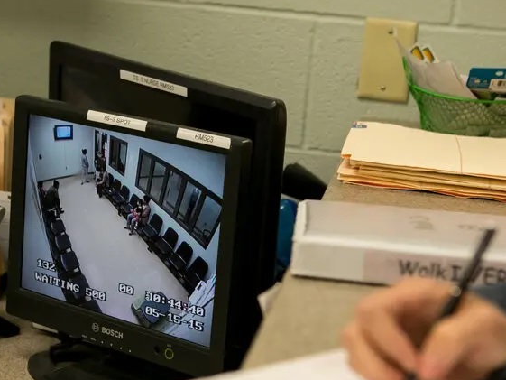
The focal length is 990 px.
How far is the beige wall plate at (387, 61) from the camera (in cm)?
181.5
